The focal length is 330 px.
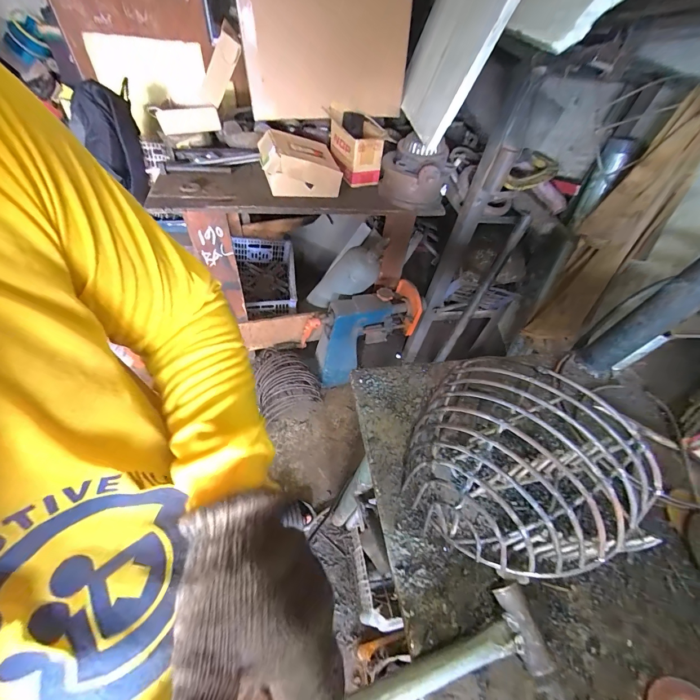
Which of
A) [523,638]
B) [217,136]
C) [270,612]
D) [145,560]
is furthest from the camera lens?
[217,136]

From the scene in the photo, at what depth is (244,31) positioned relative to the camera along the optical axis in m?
0.991

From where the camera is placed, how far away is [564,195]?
1146 millimetres

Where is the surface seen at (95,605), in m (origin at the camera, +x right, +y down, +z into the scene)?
(-0.150, 0.151, 0.194)

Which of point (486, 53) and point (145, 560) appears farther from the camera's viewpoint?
point (486, 53)

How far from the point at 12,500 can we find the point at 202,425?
0.341 feet

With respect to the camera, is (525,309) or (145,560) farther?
(525,309)

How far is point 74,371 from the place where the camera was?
17.8 cm

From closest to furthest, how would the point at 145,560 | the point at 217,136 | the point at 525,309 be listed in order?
the point at 145,560 < the point at 217,136 < the point at 525,309

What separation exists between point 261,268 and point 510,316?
1.241 meters

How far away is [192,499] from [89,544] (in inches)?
2.34

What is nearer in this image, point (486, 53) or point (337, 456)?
point (486, 53)

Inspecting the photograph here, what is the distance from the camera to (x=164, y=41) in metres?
1.422

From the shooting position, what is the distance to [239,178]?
109.4 cm

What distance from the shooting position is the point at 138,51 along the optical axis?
1440 mm

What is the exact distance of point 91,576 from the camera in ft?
0.644

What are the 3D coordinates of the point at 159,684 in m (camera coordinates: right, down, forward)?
(-0.132, 0.231, 0.227)

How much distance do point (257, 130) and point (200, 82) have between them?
0.607m

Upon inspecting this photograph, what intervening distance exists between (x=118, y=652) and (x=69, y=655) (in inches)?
1.12

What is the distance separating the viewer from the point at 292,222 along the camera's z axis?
5.963 feet

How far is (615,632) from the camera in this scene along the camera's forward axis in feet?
1.184

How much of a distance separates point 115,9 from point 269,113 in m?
0.941

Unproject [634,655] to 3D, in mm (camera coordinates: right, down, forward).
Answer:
(305, 326, 351)
